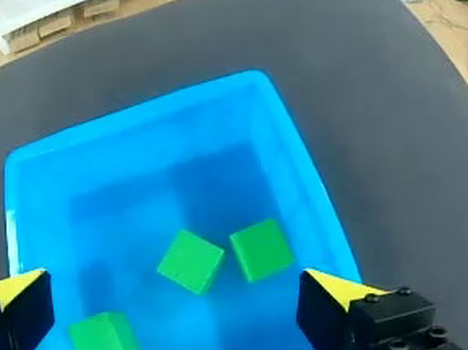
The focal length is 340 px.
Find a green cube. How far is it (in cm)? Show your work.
Location: (193, 260)
Endpoints: (169, 249), (214, 274)
Apparent size = √((214 − 169)² + (274 − 249)²) = 51 px
Physical size ≈ 3.0 cm
Depth = focal length × physical size ÷ apparent size = 340 × 3.0 ÷ 51 = 20.0 cm
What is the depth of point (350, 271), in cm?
13.7
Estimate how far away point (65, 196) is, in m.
0.242
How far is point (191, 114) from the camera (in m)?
0.197
